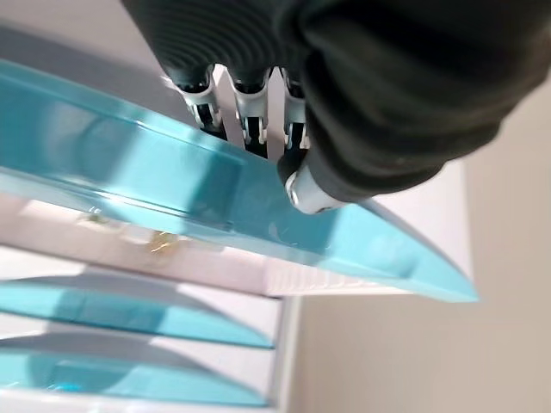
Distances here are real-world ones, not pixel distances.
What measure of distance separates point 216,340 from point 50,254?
0.234 metres

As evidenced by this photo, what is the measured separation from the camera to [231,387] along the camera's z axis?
34.5cm

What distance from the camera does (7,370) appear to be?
271mm

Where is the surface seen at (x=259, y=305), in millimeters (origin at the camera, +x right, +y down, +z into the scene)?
(-19, 119, 401)

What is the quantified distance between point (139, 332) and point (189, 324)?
6.0 cm

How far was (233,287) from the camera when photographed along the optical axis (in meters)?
0.394

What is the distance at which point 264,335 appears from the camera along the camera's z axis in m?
0.388

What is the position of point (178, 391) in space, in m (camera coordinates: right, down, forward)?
(-0.113, 0.200, 0.320)

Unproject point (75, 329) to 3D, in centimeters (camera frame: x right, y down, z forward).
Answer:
(-22.6, 11.7, 30.4)

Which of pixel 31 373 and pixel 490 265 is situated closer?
pixel 31 373

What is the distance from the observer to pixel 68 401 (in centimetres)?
28.4

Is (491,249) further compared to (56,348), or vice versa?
(491,249)

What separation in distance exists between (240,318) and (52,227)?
274 mm

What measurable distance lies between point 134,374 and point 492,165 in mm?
617

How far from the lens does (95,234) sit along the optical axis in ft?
1.161

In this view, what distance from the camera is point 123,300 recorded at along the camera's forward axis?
13.09 inches

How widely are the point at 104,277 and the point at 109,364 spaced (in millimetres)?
102

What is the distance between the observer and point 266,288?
0.415 m

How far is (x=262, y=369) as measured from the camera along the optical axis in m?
0.369

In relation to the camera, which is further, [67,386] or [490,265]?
[490,265]

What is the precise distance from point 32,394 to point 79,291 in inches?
4.32
